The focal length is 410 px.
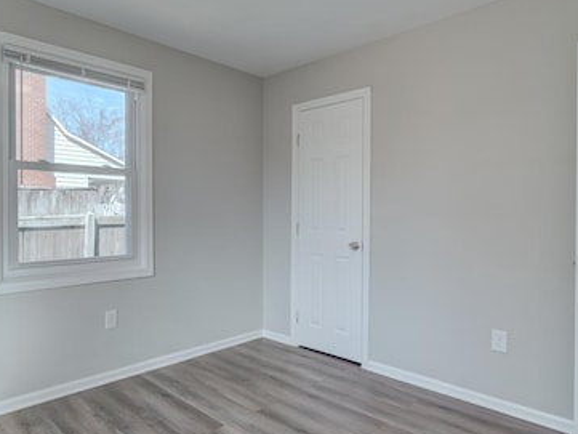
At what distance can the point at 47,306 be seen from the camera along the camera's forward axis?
244 cm

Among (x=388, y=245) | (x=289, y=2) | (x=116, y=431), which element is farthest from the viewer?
(x=388, y=245)

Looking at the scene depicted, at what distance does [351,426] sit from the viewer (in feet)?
7.83

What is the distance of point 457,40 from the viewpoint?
2845mm

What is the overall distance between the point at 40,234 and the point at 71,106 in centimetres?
88

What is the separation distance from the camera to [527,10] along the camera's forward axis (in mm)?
2603

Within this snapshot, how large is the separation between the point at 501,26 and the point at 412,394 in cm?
238

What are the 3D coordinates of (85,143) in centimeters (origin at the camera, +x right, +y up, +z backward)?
(-142, 51, -266)

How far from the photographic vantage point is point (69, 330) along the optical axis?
255cm

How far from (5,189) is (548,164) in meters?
3.15

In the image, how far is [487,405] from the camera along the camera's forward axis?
8.96ft

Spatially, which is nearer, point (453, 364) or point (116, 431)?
point (116, 431)

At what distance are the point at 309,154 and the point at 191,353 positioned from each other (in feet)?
6.37

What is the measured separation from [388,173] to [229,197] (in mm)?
1341

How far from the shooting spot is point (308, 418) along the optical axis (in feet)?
8.00

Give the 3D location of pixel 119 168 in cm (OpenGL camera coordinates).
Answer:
(-125, 35, -284)

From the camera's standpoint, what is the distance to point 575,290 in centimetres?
242

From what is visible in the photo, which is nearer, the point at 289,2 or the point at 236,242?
the point at 289,2

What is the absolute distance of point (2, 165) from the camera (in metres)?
2.21

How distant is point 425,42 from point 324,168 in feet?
3.81

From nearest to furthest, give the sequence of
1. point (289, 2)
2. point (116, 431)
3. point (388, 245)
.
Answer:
point (116, 431) → point (289, 2) → point (388, 245)

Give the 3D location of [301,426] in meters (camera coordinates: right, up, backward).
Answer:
(0.05, -1.17, -2.35)

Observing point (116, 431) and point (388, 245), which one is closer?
point (116, 431)
